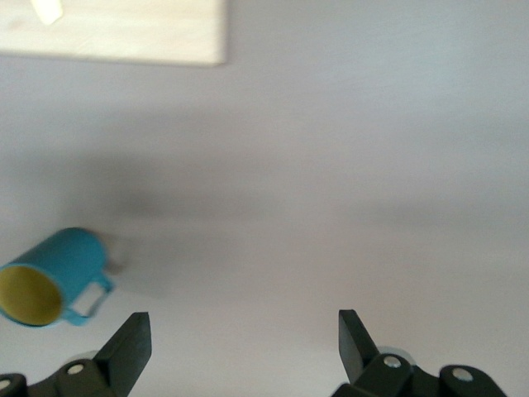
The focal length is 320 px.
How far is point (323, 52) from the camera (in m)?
0.341
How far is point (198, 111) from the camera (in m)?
0.363
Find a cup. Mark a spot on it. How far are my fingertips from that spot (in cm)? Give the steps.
Where the fingertips would meet: pixel (245, 316), depth ≈ 16.4 cm
Cup: pixel (41, 283), depth ≈ 37.6 cm
Ahead = object depth − fingertip depth = 37.6 − 16.4 = 21.2 cm
Right of the fingertips ≈ -25.6 cm
Down from the fingertips ≈ 3.9 cm
Distance = √(ahead² + right² + down²) = √(21.2² + (-25.6)² + 3.9²) = 33.5 cm
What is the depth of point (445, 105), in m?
0.355
